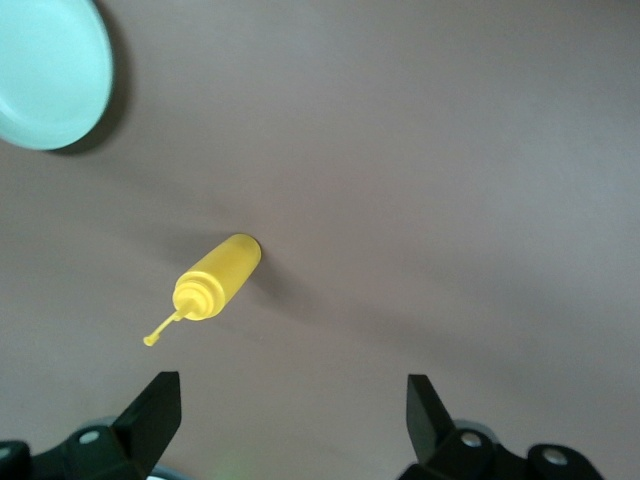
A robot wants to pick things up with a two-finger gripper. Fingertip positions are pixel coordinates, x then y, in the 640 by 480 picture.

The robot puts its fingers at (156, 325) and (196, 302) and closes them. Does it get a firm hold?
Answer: No

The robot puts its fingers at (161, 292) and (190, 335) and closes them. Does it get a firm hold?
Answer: Yes

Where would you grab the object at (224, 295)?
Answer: [[167, 276], [241, 312]]

